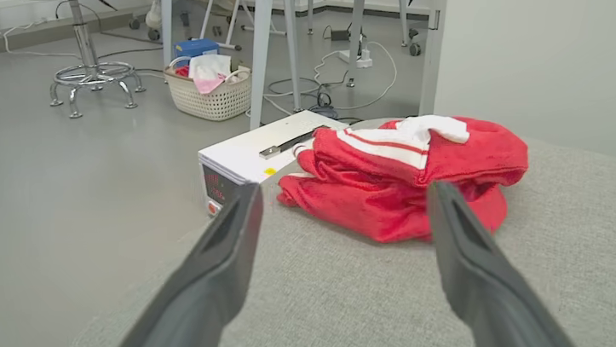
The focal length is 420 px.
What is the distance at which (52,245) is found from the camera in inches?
36.99

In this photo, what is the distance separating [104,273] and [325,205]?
688mm

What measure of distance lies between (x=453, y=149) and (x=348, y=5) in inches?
123.38

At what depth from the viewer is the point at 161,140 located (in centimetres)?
139.2

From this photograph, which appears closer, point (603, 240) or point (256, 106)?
point (603, 240)

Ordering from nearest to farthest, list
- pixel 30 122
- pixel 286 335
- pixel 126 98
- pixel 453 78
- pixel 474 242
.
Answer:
pixel 474 242 → pixel 286 335 → pixel 453 78 → pixel 30 122 → pixel 126 98

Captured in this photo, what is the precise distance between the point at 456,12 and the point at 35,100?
1.810 metres

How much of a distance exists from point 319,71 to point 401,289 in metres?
1.826

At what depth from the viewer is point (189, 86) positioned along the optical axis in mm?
1433

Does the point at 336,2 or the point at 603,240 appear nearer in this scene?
the point at 603,240

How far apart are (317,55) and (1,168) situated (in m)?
1.503

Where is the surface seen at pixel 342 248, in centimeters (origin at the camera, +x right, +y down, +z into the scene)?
(2.7, 5.9, 32.7)

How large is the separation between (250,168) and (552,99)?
564mm

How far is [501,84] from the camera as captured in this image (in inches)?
28.29

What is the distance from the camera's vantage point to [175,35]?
2.599m

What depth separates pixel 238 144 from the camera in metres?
0.933

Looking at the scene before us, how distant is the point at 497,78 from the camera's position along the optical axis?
2.356ft

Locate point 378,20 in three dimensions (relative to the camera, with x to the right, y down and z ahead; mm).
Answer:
(516, -1118, 2984)

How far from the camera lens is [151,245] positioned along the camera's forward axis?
923mm

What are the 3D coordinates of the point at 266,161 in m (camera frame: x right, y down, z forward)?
(-0.085, -0.025, 0.857)

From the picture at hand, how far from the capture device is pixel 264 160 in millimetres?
863

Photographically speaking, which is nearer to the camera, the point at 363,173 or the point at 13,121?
the point at 363,173

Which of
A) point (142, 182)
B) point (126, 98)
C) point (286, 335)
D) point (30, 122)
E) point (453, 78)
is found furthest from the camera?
point (126, 98)
